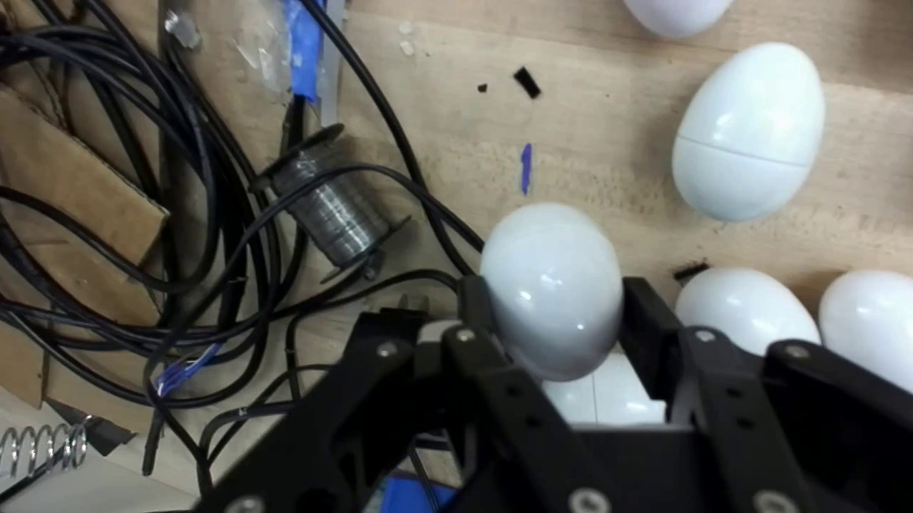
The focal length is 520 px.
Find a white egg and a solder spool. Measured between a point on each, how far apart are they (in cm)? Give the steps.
White egg: pixel (550, 262), depth: about 14.5 cm
Solder spool: pixel (337, 216), depth: about 23.7 cm
Gap across the image: about 8.3 cm
Depth gap = 23.7 - 14.5 = 9.2 cm
Straight-line distance = sqrt(gap across the image^2 + depth gap^2) = sqrt(8.3^2 + 9.2^2) = 12.4 cm
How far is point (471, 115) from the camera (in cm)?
23.9
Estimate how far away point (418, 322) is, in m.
0.258
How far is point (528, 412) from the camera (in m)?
0.091
